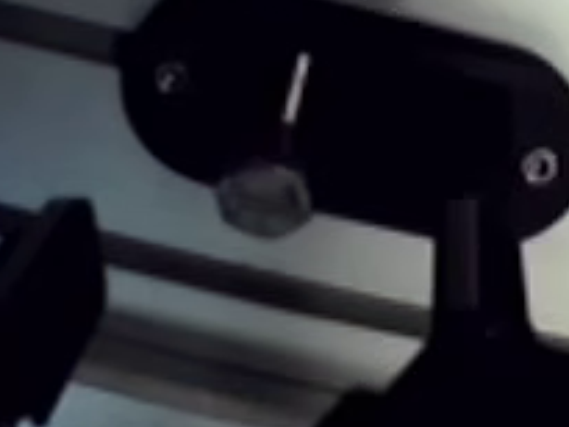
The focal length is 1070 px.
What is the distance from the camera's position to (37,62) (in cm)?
23.9

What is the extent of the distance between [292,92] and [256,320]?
69 mm

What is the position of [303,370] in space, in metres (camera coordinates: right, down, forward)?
(0.005, 0.039, 0.267)

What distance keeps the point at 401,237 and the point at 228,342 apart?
52 millimetres

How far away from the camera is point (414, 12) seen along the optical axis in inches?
8.89

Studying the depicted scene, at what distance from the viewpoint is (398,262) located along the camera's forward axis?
0.823 feet

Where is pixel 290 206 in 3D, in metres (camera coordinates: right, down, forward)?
(0.001, -0.001, 0.189)

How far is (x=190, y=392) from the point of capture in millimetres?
262

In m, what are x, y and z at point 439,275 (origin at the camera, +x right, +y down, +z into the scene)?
(0.022, 0.009, 0.149)

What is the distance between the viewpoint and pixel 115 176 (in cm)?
24.9

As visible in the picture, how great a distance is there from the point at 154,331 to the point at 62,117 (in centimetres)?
5.9

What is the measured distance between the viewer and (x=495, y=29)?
0.226 m

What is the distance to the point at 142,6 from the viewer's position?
9.11 inches

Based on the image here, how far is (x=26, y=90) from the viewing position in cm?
24.2

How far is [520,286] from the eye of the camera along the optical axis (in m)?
0.151
